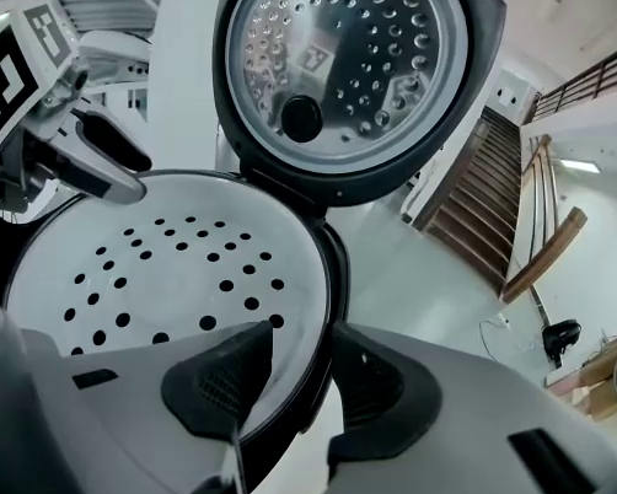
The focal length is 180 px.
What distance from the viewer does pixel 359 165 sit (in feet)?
0.49

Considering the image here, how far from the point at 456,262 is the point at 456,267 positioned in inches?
3.75

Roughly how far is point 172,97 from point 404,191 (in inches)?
120.94

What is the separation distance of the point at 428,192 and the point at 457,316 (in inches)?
47.77

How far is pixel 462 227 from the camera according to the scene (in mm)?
1878

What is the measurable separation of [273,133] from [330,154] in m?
0.07

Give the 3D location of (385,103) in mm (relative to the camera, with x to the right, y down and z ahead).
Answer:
(61, -110, 115)

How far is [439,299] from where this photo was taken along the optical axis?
4.378 ft

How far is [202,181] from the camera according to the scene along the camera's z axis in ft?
0.54

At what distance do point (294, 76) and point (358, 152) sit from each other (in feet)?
0.32

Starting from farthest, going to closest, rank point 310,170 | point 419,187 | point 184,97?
point 419,187, point 184,97, point 310,170

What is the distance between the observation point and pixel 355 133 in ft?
0.46

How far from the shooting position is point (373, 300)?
121.6 centimetres

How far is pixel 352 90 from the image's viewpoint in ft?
0.40

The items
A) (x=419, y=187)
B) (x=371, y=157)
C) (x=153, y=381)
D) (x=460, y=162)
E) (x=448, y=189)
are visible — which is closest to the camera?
(x=153, y=381)

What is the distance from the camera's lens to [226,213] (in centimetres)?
16.5

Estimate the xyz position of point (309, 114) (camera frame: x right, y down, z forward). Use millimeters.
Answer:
(1, -123, 149)

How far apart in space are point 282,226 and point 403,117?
0.13 metres

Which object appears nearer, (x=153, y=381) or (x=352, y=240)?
(x=153, y=381)

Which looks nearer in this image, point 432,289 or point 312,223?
point 312,223

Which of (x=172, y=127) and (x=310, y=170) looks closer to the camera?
(x=310, y=170)

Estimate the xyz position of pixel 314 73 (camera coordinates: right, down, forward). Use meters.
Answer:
(0.006, -0.152, 0.124)

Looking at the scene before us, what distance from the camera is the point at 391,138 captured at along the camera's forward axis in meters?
0.13
